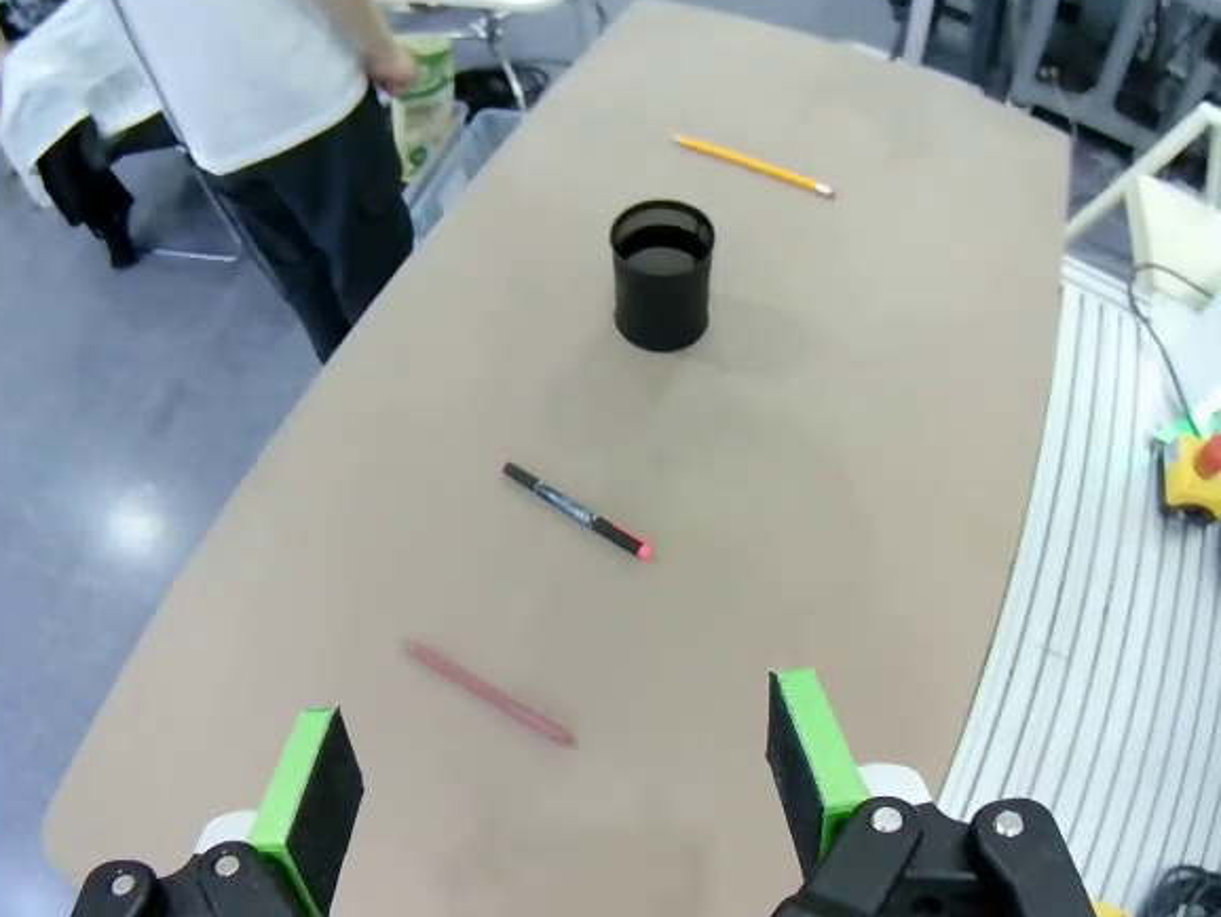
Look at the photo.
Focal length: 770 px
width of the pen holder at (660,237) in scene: 73 millimeters
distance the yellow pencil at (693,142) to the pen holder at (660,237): 217 millimeters
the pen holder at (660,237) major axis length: 126 millimeters
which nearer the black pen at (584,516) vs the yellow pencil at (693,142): The black pen
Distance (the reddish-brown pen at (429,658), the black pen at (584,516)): 156 millimeters
